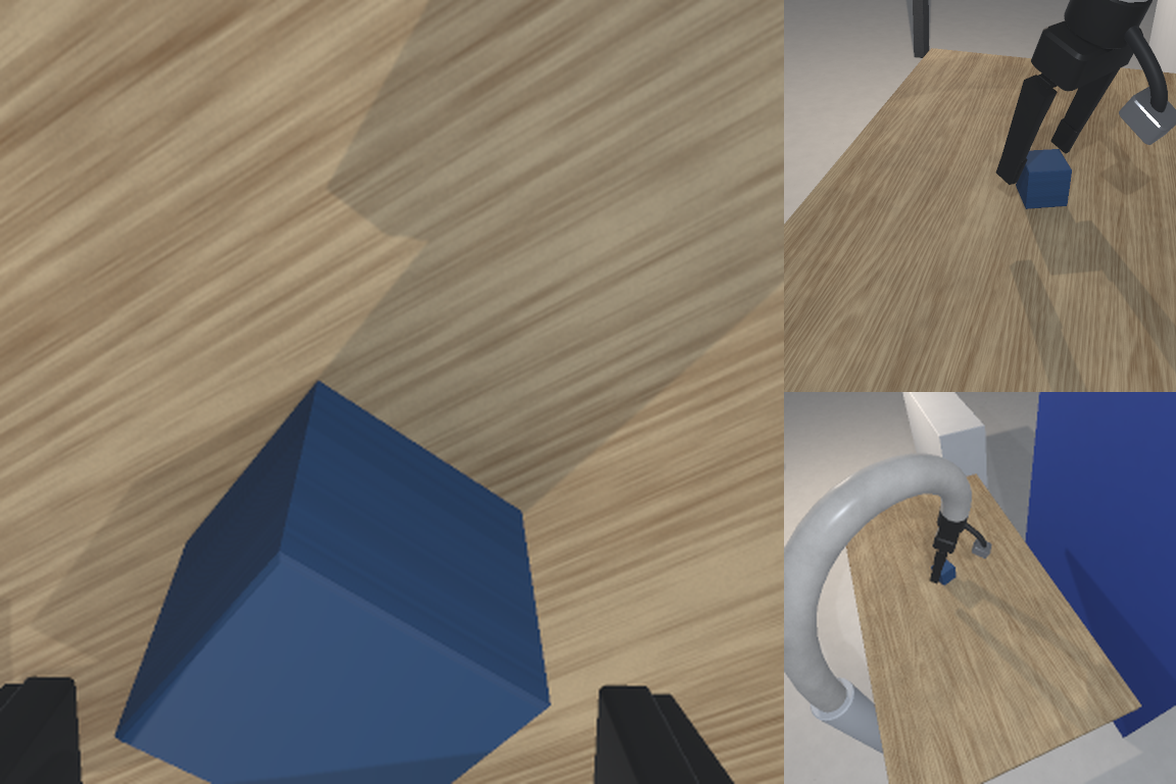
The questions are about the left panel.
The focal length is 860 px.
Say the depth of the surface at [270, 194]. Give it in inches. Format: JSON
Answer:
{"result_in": 5}
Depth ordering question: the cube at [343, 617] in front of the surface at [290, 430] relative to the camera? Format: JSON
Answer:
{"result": true}
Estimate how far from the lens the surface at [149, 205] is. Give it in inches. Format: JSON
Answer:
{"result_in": 5}
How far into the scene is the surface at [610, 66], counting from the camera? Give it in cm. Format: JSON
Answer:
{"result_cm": 12}
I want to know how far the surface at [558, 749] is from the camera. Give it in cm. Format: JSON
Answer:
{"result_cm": 20}
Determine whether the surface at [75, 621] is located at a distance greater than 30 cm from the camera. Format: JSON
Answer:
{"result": false}
